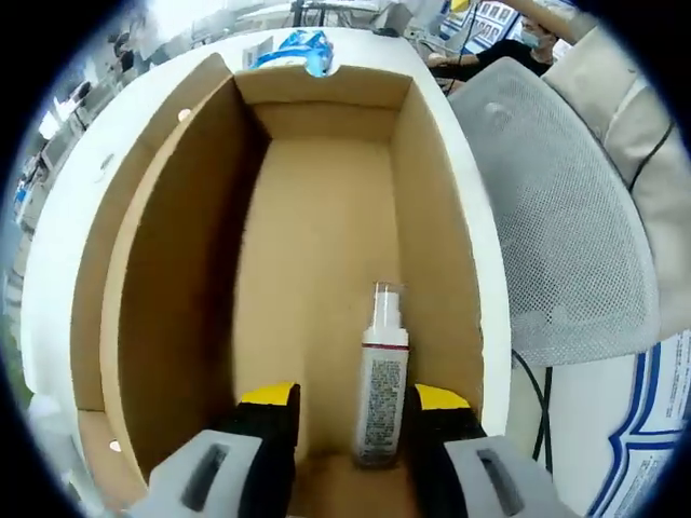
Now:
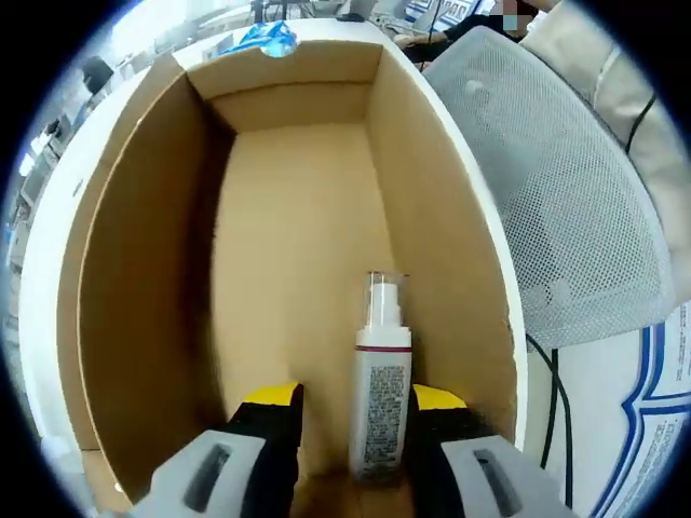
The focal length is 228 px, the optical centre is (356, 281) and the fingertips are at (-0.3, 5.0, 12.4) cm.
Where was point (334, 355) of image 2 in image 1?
[344, 349]
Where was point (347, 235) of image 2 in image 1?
[361, 246]
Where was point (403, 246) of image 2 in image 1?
[408, 260]
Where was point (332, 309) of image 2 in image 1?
[344, 309]
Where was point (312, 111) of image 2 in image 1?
[343, 129]
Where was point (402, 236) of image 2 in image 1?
[408, 252]
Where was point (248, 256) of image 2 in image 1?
[275, 255]
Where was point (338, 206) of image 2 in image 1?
[357, 219]
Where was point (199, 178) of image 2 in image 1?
[235, 177]
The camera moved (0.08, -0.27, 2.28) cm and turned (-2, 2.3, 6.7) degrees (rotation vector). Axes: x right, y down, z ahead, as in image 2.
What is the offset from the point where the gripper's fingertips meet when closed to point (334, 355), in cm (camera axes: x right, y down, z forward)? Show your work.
Same point in image 1: (344, 349)
Lens distortion: too large to triangulate
Depth ≈ 13.0 cm
Right of the camera ≈ -1.3 cm
Down from the camera ≈ 4.4 cm
Offset = (right, down, depth) - fingertips = (-1.3, 4.4, 13.0) - (-0.3, 5.0, 12.4) = (-1.0, -0.6, 0.6) cm
Between the fingers? maybe
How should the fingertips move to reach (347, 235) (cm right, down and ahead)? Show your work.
Same point in image 1: (361, 246)
Lens distortion: small
Without the rotation = (361, 246) rotated by (2, -2.3, -6.7) degrees = (347, 238)
Parallax in y = 238 - 235 = 3 px, too small to triangulate
Depth ≈ 15.0 cm
Right of the camera = (x - centre x) * depth / focal length = (347 - 356) * 15.0 / 228 = -0.6 cm
Down from the camera = (y - centre y) * depth / focal length = (235 - 281) * 15.0 / 228 = -3.0 cm
Offset = (right, down, depth) - fingertips = (-0.6, -3.0, 15.0) - (-0.3, 5.0, 12.4) = (-0.3, -8.0, 2.6) cm
Between the fingers? no
